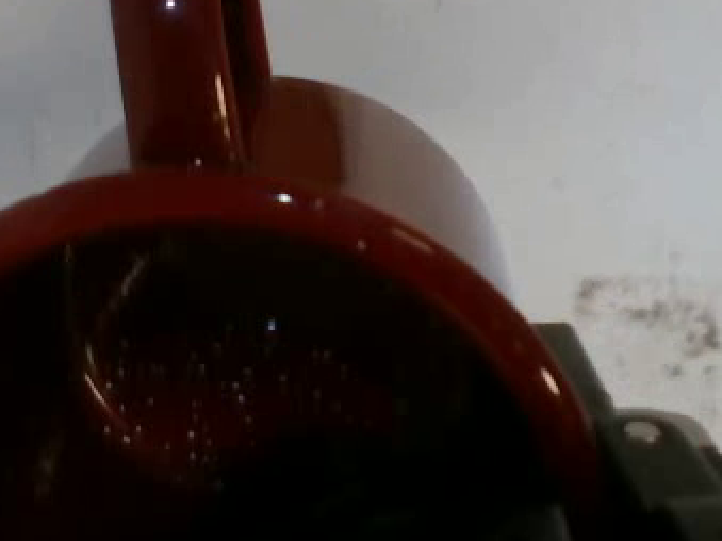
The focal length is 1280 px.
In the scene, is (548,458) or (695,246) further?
(695,246)

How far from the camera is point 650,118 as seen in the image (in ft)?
1.053

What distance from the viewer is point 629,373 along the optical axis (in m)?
0.319

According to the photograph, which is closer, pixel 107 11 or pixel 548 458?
pixel 548 458

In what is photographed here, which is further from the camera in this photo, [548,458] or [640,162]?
[640,162]

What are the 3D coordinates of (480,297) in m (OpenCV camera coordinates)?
(0.012, 0.003, 0.133)

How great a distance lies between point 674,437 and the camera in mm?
142

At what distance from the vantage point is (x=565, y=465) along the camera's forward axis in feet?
0.450

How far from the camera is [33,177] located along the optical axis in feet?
1.130

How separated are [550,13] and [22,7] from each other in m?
0.143

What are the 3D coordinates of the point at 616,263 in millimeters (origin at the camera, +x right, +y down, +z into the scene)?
(62, -2, 321)

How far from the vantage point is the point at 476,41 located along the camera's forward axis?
1.076 feet

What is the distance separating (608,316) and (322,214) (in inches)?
7.99

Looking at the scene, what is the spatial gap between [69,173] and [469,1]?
4.57 inches

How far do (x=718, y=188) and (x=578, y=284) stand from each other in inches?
1.60

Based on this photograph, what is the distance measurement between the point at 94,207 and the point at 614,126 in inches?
8.47

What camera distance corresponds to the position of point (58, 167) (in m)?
0.343

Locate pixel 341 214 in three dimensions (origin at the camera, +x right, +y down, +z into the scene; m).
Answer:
(-0.002, -0.006, 0.129)

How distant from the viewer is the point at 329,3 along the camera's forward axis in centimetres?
33.4

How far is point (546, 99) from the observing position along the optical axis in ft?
1.065

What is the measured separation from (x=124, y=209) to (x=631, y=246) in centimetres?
21.2
